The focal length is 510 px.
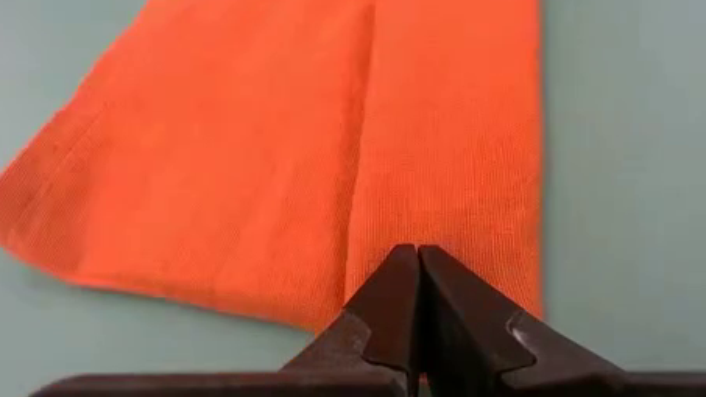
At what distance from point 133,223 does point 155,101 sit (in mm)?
42

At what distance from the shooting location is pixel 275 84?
15.5 cm

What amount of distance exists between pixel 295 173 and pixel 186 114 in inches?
1.78

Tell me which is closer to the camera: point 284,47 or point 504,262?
point 504,262

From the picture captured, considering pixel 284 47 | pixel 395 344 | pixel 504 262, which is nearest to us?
pixel 395 344

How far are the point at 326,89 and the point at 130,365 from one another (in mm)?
92

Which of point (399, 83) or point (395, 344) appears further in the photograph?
point (399, 83)

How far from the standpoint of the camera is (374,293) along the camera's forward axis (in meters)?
0.08

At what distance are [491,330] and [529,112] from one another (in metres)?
0.08

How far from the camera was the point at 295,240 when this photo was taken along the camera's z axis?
5.11 inches

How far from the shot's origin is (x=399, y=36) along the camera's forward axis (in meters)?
0.15

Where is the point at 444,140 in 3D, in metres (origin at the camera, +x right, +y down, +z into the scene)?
(0.024, -0.015, 0.129)

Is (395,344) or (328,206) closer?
(395,344)

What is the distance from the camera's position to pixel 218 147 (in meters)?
0.15

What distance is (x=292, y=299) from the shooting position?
123 mm

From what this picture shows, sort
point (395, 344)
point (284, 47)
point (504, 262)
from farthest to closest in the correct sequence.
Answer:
point (284, 47) → point (504, 262) → point (395, 344)

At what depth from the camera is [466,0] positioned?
5.84 inches

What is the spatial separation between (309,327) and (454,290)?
0.05 m

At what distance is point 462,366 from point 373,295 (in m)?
0.02

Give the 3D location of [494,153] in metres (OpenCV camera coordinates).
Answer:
(0.035, -0.011, 0.125)

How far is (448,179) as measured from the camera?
124 millimetres

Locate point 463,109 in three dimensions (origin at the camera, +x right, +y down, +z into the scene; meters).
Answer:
(0.029, -0.024, 0.132)

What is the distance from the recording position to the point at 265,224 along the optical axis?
0.441 ft
